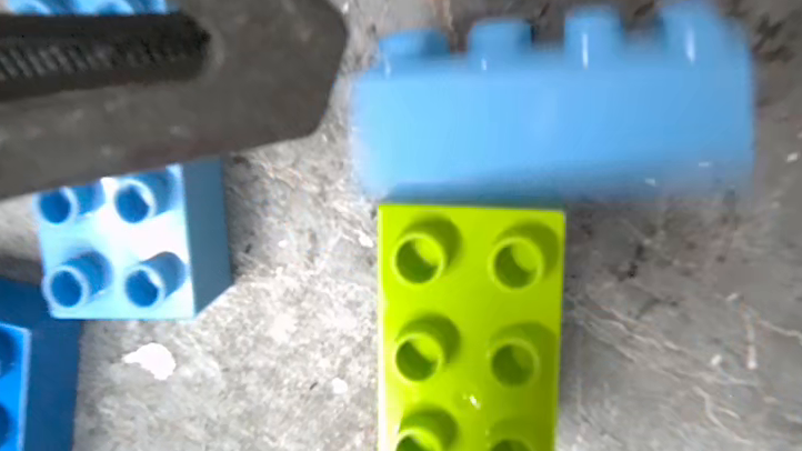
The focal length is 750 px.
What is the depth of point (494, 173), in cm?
12.3
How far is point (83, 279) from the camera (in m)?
0.149
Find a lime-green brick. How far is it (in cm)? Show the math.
Location: (472, 266)
Edge pixels: (382, 346), (558, 352)
Span in the image = √((558 - 382)² + (352 - 346)²) = 176 px
Real span ≈ 3.0 cm
Depth = focal length × real span / span in the image = 750 × 3.0 / 176 = 12.8 cm
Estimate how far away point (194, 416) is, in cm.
17.9
